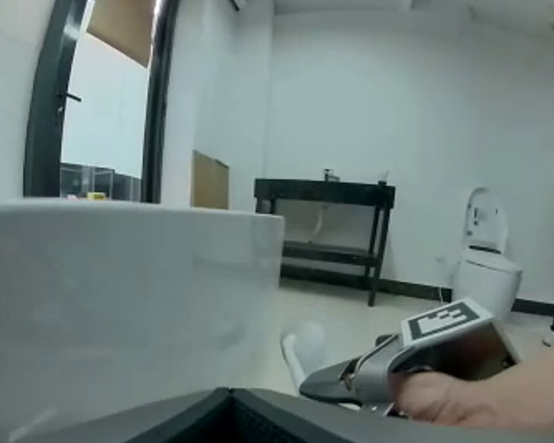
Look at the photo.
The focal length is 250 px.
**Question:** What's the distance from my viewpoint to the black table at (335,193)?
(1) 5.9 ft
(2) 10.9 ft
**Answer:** 1

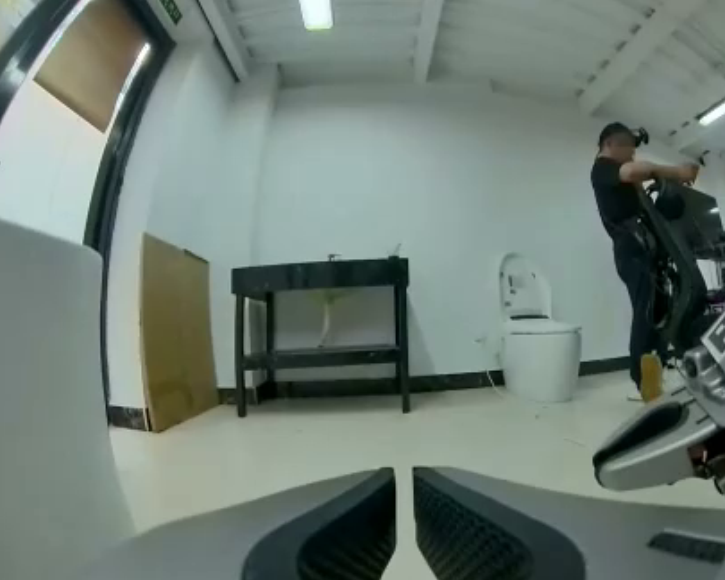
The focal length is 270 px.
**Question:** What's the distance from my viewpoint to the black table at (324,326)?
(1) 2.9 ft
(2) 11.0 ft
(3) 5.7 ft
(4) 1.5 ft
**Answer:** 3

